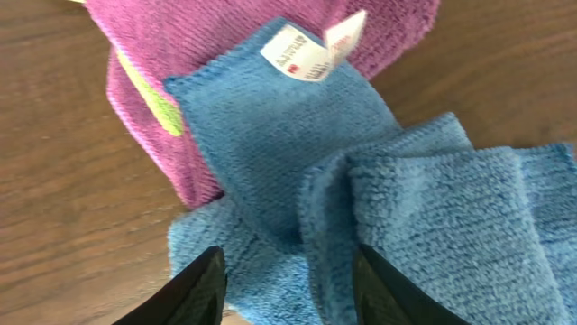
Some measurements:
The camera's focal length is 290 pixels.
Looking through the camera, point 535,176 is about 142 mm away.
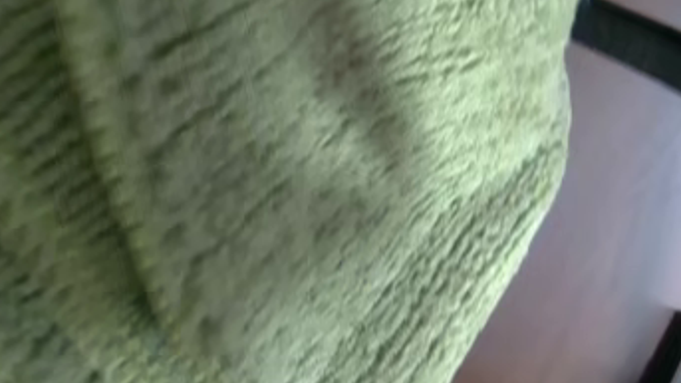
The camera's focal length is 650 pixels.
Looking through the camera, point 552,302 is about 293 mm away.
